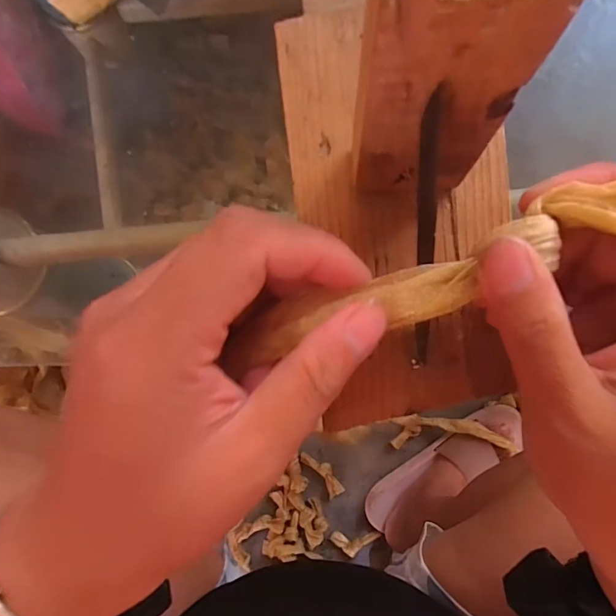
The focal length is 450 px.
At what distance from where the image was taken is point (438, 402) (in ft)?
0.588

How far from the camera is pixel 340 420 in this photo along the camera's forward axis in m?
0.181

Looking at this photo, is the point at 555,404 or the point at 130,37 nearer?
the point at 555,404

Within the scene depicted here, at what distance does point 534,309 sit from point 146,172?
0.661 m

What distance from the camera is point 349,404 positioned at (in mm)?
181

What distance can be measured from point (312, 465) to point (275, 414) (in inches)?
21.35

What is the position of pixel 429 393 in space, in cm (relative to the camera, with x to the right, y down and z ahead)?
(5.2, 3.7, 17.9)

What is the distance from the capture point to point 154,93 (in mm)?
669

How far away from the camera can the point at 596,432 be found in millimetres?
124

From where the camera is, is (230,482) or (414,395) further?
(414,395)

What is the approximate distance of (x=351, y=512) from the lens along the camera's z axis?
2.071 ft

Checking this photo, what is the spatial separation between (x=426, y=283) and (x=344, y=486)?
56.7 centimetres

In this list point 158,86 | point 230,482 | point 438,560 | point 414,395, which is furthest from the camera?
point 158,86

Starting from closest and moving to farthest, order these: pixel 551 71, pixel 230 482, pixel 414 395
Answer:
pixel 230 482 → pixel 414 395 → pixel 551 71

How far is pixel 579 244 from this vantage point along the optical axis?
0.147 meters

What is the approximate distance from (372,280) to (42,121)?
2.334 ft

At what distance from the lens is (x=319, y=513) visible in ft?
2.056

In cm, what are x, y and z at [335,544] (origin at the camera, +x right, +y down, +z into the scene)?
(4.3, 35.3, 61.7)

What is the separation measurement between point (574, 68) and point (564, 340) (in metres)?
0.166

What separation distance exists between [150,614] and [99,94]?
1.966 feet

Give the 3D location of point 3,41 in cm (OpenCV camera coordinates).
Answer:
(-31.7, -27.4, 54.0)

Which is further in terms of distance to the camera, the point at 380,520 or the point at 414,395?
the point at 380,520

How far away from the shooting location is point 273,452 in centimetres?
12.7
